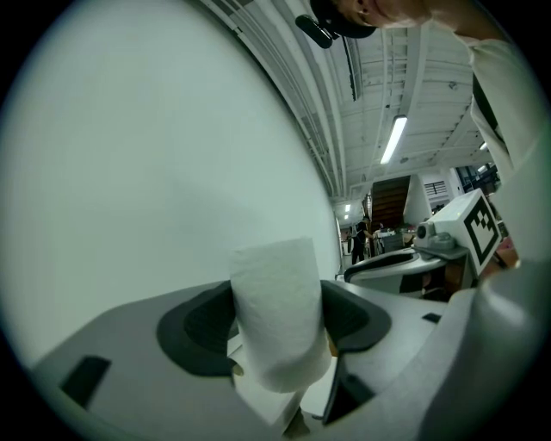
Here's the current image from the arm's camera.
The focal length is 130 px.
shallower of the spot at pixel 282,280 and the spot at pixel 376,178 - the spot at pixel 282,280
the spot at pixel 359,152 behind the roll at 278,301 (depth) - 85.9 inches
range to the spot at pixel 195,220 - 8.9 inches
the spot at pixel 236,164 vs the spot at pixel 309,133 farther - the spot at pixel 309,133
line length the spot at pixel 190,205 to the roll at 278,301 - 9.0 inches
